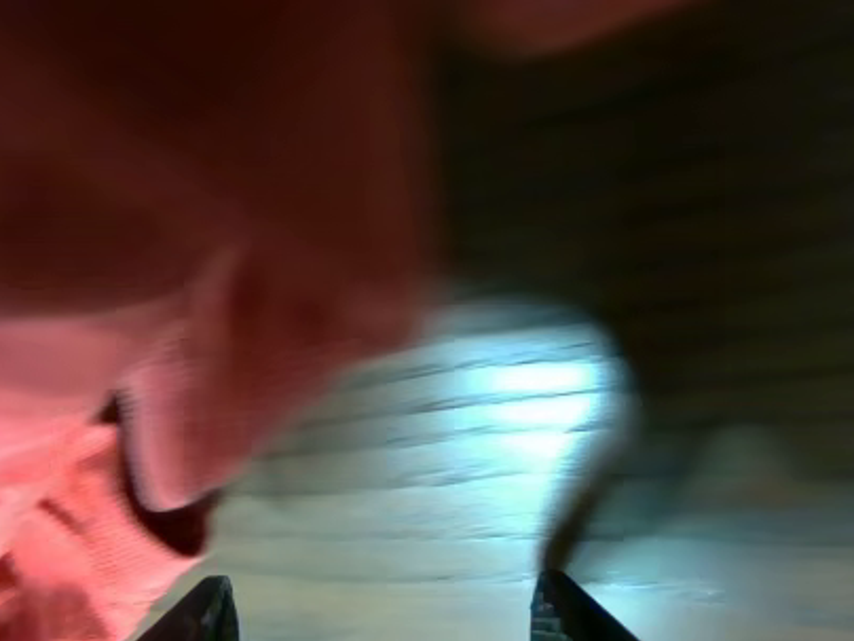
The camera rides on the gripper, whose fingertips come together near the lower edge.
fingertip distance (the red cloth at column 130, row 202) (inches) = 2.5
